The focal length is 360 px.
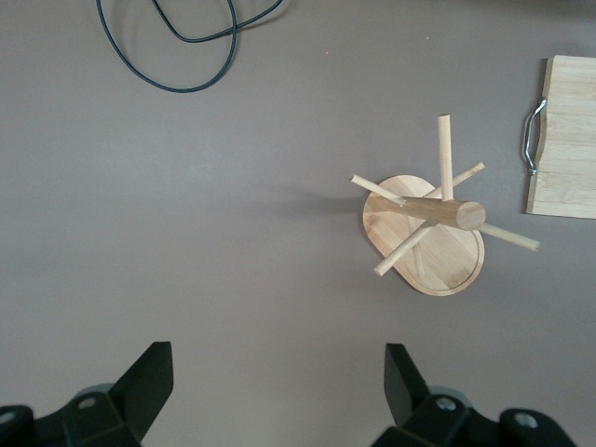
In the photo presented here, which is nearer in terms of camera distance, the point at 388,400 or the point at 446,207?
the point at 388,400

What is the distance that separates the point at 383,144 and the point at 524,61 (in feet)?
0.826

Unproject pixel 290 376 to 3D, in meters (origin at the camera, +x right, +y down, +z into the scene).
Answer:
(-0.018, 0.254, 0.613)

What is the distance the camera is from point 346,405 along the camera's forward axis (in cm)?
61.7

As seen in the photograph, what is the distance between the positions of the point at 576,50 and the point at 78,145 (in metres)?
0.797

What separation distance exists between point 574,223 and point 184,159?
63.7 centimetres

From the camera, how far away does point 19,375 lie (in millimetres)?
619

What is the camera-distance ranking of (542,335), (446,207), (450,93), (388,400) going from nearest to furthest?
(388,400)
(446,207)
(450,93)
(542,335)

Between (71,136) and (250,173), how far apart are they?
0.296 m

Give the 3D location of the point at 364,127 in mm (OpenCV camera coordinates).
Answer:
(101, -159, 571)

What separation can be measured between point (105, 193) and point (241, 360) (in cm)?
35.8

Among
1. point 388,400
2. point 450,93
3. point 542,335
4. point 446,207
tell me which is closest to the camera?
point 388,400

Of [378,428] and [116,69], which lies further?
[378,428]

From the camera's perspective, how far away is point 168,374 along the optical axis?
5.87 inches

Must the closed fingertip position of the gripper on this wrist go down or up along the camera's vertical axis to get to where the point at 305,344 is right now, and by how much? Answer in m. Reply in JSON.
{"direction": "down", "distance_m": 0.134}

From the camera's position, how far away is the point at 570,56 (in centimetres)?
55.3

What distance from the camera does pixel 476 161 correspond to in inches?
22.55

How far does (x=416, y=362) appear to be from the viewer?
607mm

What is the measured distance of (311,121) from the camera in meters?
0.571

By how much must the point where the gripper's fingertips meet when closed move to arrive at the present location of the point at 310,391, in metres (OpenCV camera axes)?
(0.027, 0.218, 0.451)

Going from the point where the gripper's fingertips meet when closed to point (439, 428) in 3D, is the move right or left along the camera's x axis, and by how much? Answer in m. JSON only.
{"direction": "right", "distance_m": 0.047}

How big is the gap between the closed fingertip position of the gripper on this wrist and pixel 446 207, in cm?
22.0

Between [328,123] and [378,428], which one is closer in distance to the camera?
[328,123]

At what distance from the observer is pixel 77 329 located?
0.610 metres

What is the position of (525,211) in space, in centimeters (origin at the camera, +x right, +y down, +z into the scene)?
(36.3, -2.5, 57.9)

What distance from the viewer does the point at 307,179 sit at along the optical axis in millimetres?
580

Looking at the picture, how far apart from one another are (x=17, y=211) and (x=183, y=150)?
11.72 inches
